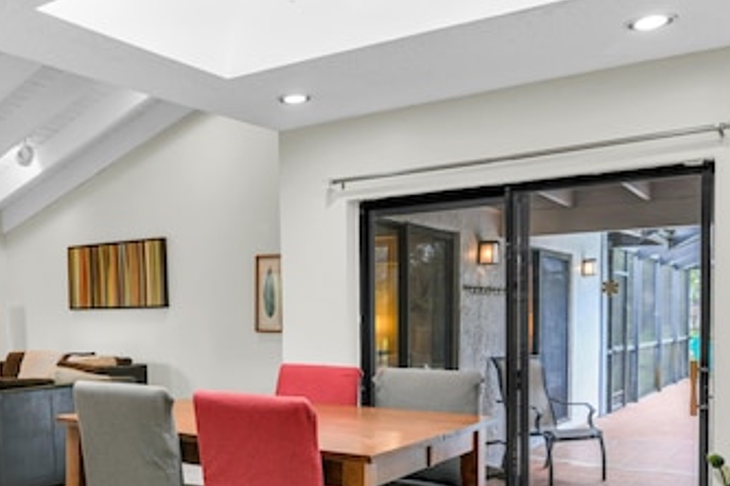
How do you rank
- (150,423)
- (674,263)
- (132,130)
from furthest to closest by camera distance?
(132,130) → (674,263) → (150,423)

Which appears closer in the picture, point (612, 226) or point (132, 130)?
point (612, 226)

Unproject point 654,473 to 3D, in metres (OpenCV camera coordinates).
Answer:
(1.65, 1.35, 4.72)

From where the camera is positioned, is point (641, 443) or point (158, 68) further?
point (641, 443)

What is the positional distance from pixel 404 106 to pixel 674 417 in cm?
212

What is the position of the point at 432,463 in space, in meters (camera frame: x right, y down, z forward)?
(0.23, 0.77, 2.72)

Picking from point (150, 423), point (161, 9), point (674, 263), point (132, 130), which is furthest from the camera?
point (132, 130)

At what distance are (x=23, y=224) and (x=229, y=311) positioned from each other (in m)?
3.20

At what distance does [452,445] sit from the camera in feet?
9.34

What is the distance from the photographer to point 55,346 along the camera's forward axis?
8.25 metres

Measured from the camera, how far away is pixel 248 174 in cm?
707

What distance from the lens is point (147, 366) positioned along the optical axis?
24.6 feet

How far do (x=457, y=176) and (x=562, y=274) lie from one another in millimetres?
768

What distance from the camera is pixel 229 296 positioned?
710cm

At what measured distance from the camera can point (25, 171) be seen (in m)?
7.73

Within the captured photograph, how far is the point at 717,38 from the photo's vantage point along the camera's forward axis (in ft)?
12.0

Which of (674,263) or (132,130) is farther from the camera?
(132,130)

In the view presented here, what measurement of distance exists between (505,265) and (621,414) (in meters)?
1.27

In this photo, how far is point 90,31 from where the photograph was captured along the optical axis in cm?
310

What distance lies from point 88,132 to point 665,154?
5149mm

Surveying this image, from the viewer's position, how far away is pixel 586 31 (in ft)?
11.3

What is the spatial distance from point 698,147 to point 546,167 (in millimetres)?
649

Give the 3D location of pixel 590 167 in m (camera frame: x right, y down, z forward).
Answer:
(1.05, -0.34, 4.01)
